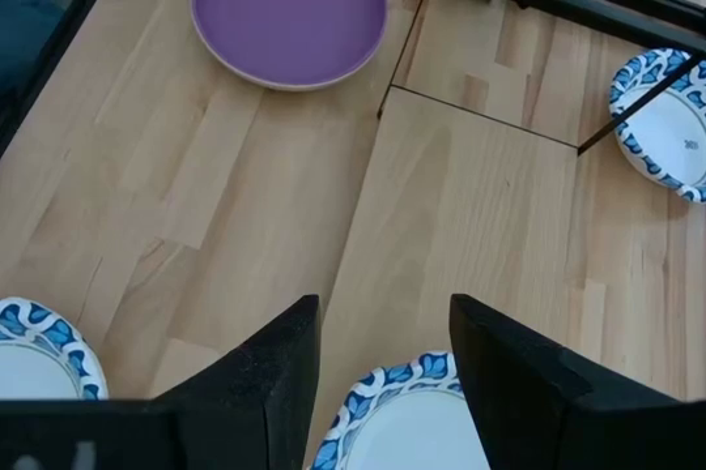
Question: Scanning sideways across the image, starting from which edge, right or left, would the round blue-and-white patterned plate at (15, 353) turn up sooner?
Answer: Left.

Question: To protect a centred gripper from the round blue-and-white patterned plate at (15, 353), on which side should a bumper pad go, right or left?
Answer: Left.

